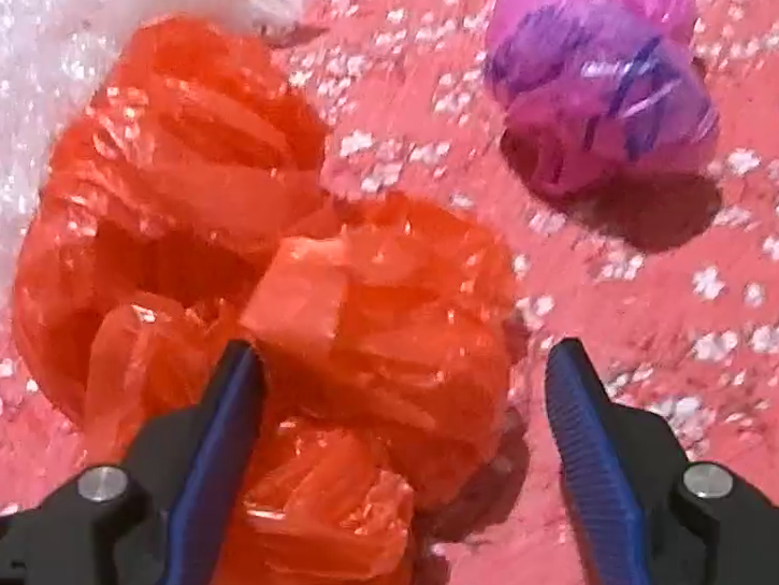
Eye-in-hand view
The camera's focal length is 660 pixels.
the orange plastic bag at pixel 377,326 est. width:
4.7 cm
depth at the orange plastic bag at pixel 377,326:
10.5 cm
